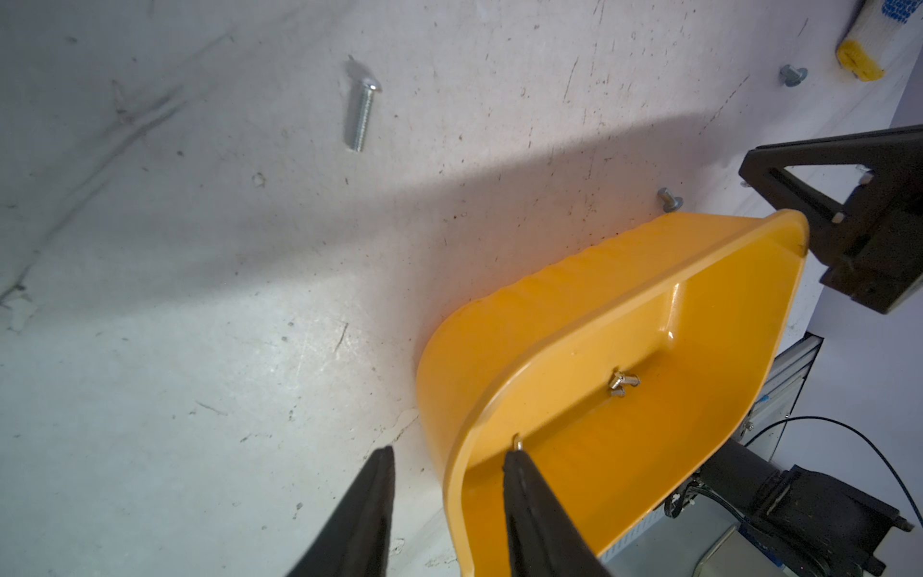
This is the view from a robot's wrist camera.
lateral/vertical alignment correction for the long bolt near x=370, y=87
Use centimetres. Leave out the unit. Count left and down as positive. (2.9, -9.4)
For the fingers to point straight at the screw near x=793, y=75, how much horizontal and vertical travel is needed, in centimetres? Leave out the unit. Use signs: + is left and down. (-24.3, -10.9)
